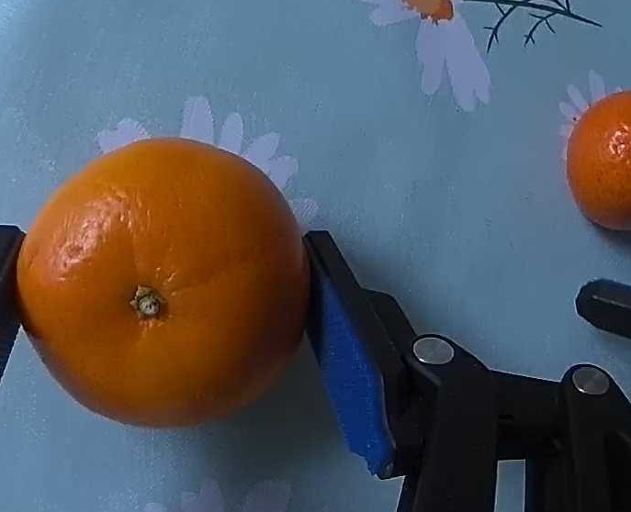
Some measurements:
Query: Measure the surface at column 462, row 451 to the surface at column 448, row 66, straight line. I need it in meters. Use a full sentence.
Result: The surface at column 462, row 451 and the surface at column 448, row 66 are 0.116 m apart.
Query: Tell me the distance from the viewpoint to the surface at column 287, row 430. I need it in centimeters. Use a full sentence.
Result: Seen from the camera, the surface at column 287, row 430 lies at a depth of 13.7 cm.
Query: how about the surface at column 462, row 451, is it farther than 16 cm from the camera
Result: no
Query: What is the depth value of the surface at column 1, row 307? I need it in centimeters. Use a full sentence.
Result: From the viewpoint of this photo, the surface at column 1, row 307 is 9.0 cm away.
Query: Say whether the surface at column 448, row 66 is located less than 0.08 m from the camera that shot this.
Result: no
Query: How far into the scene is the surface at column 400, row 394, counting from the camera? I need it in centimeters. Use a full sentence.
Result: The distance from the camera to the surface at column 400, row 394 is 8.5 cm.
